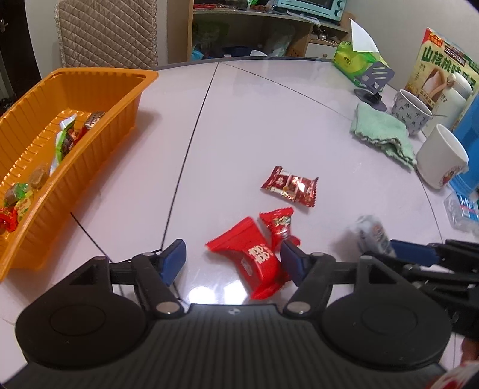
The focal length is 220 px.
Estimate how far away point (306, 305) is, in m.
0.060
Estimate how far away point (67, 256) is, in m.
0.157
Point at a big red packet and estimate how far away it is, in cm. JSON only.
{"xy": [251, 257], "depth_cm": 14.7}
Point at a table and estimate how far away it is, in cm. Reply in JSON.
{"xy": [269, 120], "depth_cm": 29.9}
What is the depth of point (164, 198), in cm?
20.7
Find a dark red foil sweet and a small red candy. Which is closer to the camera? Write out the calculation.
Dark red foil sweet: pixel (289, 187), depth ≈ 21.8 cm
Small red candy: pixel (278, 226), depth ≈ 18.2 cm
Compare the depths: 18.2 < 21.8
Closer to the camera: small red candy
